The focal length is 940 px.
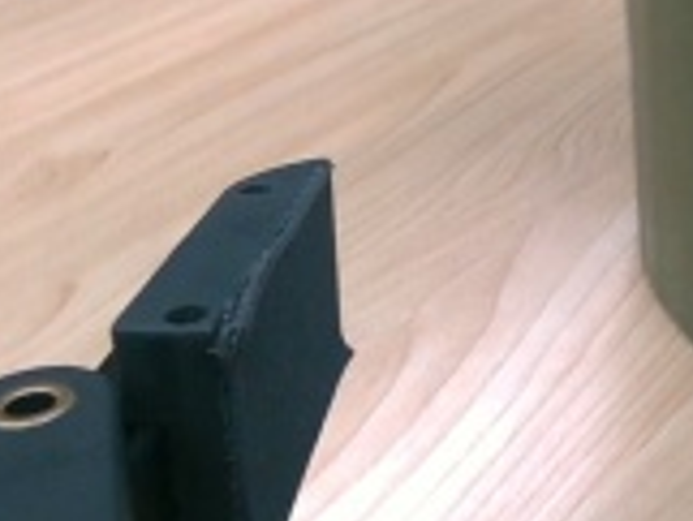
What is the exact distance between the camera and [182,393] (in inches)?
3.07

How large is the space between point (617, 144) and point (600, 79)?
4.6 centimetres

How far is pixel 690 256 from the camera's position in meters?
0.25

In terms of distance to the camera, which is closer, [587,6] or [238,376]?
[238,376]

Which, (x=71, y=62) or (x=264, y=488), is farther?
(x=71, y=62)

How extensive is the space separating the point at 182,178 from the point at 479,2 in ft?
0.57

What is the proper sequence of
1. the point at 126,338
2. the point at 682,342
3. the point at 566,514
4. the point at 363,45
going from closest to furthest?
the point at 126,338
the point at 566,514
the point at 682,342
the point at 363,45

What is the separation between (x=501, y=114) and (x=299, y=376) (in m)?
0.30

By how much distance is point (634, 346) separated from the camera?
275 mm

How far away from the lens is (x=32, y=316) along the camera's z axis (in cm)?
32.7

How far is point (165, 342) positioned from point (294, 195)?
0.090 feet

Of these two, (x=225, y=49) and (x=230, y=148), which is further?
(x=225, y=49)

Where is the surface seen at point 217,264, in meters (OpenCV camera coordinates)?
(-0.011, 0.000, 0.087)

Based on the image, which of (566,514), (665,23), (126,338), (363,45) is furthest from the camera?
(363,45)

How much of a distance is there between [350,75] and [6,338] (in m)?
0.18

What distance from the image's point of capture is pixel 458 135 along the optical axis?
1.206ft

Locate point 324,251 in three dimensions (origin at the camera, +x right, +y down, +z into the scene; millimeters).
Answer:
(-2, -1, 104)

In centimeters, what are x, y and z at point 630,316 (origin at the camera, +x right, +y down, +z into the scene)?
(8.9, 1.8, 28.4)

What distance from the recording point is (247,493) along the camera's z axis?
8.1 cm

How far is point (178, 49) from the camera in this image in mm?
448

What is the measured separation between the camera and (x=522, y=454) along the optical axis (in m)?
0.26

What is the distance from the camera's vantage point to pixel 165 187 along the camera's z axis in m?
0.37

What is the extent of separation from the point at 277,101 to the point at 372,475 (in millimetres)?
195
